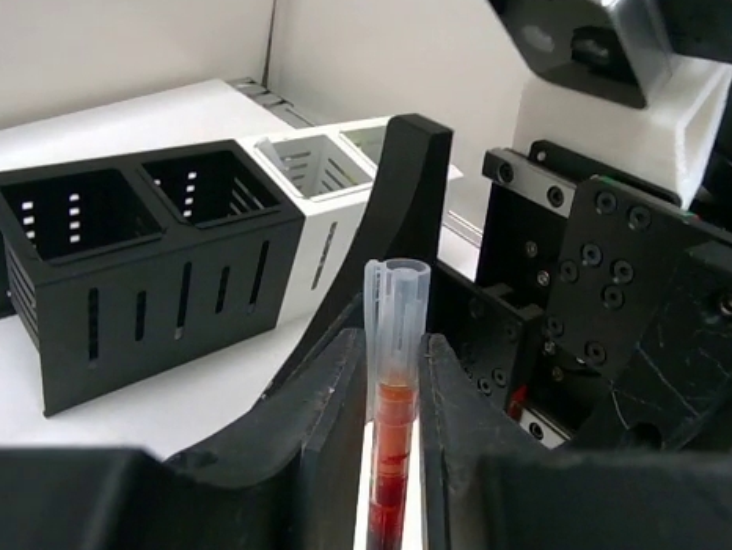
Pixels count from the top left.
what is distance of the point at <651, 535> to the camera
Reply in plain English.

3.0 centimeters from the camera.

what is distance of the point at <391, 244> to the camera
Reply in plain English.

18.4 centimeters from the camera.

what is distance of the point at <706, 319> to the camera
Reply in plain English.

12.1 centimeters from the camera.

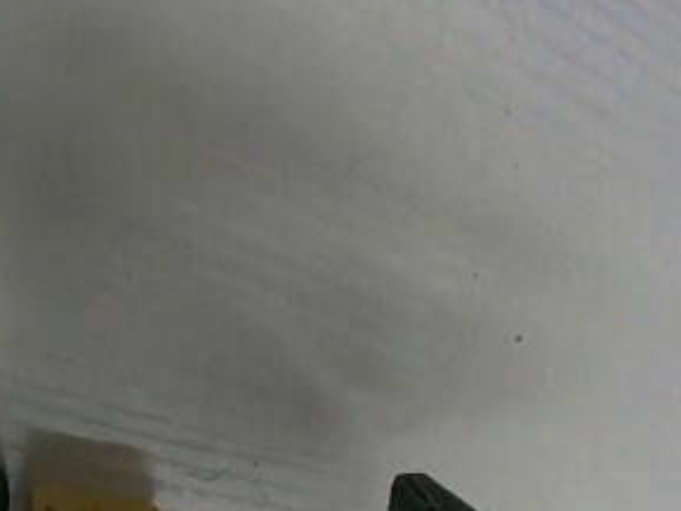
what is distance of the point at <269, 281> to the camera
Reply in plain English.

13.9 centimeters from the camera.

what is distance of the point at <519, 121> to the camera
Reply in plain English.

14.1 centimeters from the camera.

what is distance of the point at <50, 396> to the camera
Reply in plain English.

13.6 centimeters from the camera.

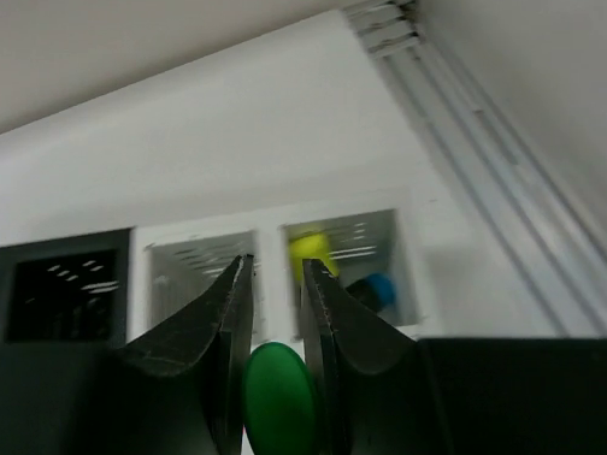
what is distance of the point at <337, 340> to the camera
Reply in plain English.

8.3 centimeters from the camera.

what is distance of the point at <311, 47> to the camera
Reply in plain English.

53.3 centimeters from the camera.

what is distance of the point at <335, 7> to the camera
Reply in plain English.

55.5 centimeters from the camera.

